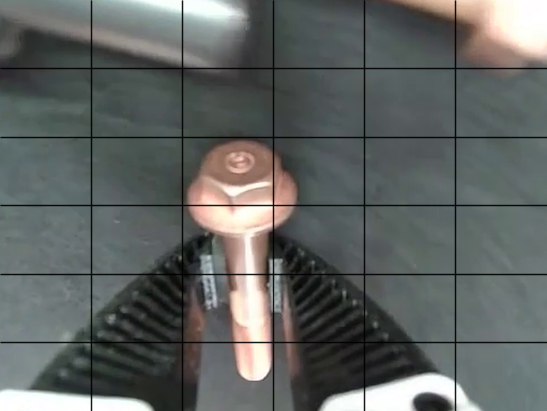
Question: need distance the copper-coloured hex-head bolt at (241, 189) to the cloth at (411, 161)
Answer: Roughly 3.5 cm in a straight line.

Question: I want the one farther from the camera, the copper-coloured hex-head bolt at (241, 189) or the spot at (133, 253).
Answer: I think the spot at (133, 253).

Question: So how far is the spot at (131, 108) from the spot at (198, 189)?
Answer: Straight line: 2.4 cm.

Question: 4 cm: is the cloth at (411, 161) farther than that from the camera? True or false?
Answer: true

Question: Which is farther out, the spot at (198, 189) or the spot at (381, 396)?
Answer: The spot at (198, 189), I'd say.

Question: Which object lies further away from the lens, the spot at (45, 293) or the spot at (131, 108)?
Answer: The spot at (45, 293) is the more distant one.

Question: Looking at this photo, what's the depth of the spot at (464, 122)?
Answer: Its depth is about 9.4 cm.

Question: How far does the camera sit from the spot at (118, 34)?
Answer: Somewhere near 8.8 cm.

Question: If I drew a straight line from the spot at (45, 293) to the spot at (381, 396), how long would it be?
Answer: Just about 12.2 cm.

